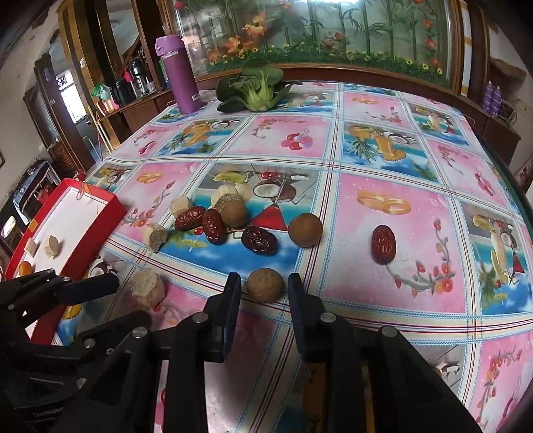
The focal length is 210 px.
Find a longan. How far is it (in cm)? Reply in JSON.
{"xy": [265, 285], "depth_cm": 11.5}
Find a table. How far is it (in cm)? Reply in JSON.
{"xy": [382, 186], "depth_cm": 17.3}
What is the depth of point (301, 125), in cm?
27.2
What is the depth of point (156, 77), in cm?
105.1
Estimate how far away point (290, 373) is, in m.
0.093
